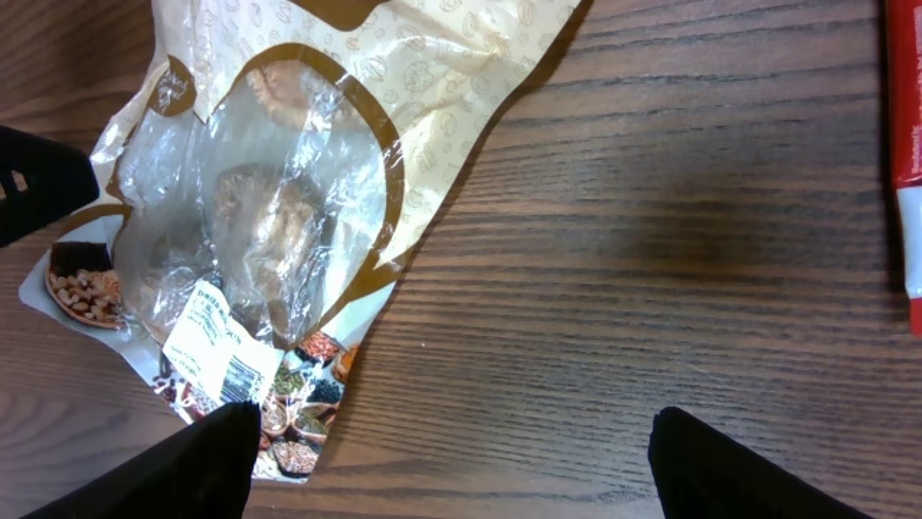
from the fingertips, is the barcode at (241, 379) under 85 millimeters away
No.
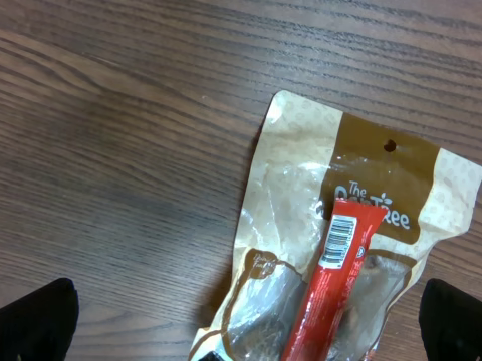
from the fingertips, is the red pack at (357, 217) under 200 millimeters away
Yes.
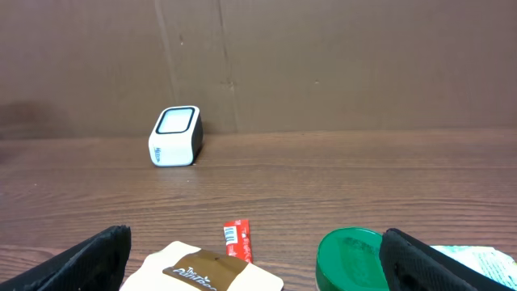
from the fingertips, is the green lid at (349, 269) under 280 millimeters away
Yes.
